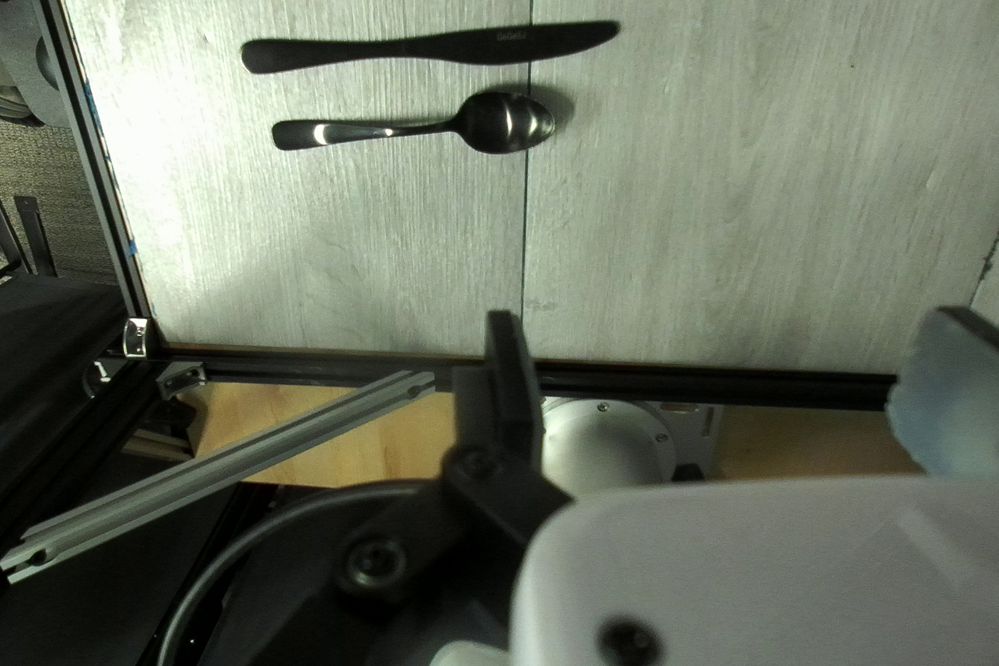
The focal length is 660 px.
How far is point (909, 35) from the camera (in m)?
0.384
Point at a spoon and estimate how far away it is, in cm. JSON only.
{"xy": [502, 121], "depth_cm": 42.3}
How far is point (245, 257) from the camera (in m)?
0.523
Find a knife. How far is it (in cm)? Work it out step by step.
Location: (510, 45)
Edge pixels: (242, 59), (608, 39)
Apparent size = √((608 − 242)² + (59 − 39)²) = 367 px
Actual size ≈ 23.6 cm
Depth = focal length × actual size / apparent size = 660 × 23.6 / 367 = 42.4 cm
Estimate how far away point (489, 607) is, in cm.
11.0
